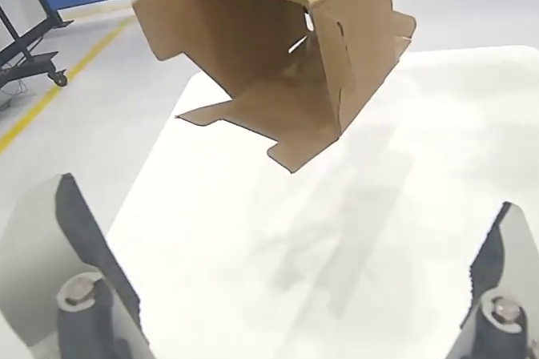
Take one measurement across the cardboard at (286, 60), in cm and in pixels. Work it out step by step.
True size: about 15.6 cm
Edges: (141, 26), (381, 83)
Apparent size = sqrt((381 - 141)^2 + (83 - 26)^2) = 247 px
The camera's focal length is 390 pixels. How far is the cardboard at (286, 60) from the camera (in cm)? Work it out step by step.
Distance = focal length * true size / apparent size = 390 * 15.6 / 247 = 24.6 cm
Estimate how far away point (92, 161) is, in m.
1.666
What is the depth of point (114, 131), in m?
1.814
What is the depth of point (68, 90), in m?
2.248
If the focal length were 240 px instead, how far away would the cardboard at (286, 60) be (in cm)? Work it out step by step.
Distance = focal length * true size / apparent size = 240 * 15.6 / 247 = 15.2 cm
